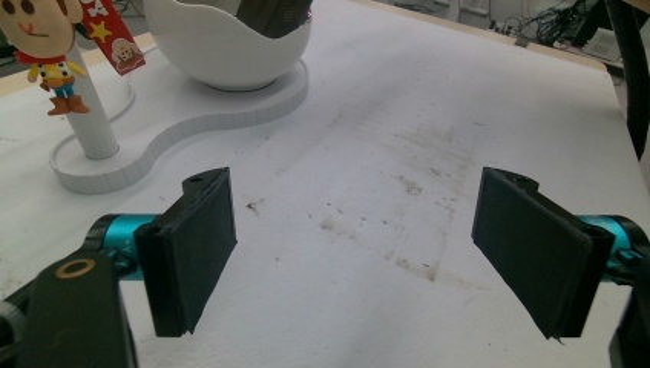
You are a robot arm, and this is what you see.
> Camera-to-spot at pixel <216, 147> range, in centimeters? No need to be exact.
About 26 cm.
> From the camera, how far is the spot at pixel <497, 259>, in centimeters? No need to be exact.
About 10 cm.
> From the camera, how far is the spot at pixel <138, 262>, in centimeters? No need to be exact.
About 7 cm.
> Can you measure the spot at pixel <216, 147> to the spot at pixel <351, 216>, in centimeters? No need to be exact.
About 12 cm.
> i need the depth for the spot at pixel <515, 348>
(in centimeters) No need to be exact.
About 16 cm.
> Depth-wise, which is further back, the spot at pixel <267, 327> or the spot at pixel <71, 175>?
The spot at pixel <71, 175>.
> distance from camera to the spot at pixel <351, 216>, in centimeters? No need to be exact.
About 22 cm.
